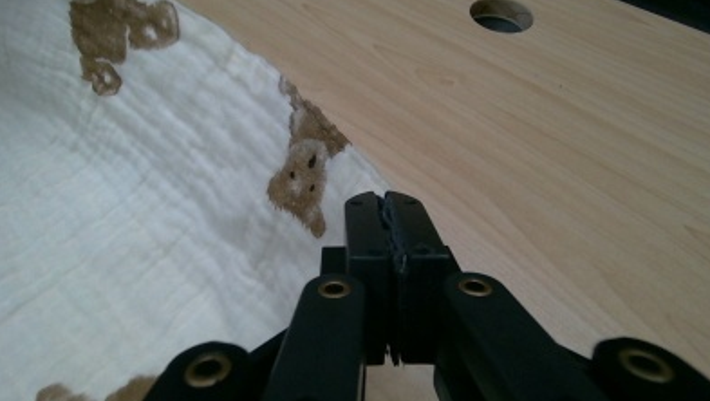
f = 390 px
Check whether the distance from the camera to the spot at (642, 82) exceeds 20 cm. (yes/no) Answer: yes
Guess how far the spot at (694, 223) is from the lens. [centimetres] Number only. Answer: 21.1
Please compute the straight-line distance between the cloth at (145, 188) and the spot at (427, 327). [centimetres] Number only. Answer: 18.1
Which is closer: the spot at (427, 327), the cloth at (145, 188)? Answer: spot at (427, 327)
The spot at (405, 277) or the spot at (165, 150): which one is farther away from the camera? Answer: spot at (165, 150)
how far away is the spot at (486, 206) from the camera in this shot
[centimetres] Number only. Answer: 21.3
